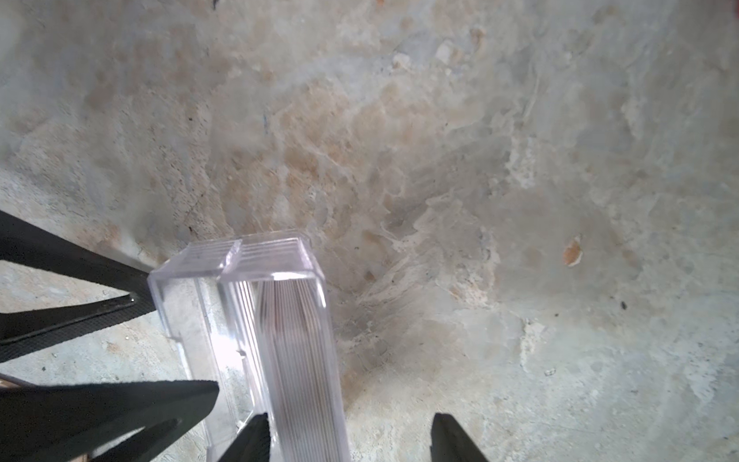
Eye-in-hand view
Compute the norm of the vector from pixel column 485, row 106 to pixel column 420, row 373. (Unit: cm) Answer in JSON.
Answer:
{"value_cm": 11.7}
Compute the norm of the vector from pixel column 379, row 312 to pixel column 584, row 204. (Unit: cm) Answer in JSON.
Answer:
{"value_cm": 9.7}
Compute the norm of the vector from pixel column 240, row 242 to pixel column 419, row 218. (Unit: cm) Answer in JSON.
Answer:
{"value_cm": 8.4}
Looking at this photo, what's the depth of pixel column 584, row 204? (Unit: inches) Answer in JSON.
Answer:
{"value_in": 5.2}
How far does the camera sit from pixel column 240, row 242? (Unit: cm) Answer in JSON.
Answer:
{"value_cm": 13.7}
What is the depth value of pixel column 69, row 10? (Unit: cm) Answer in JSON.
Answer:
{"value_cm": 13.0}
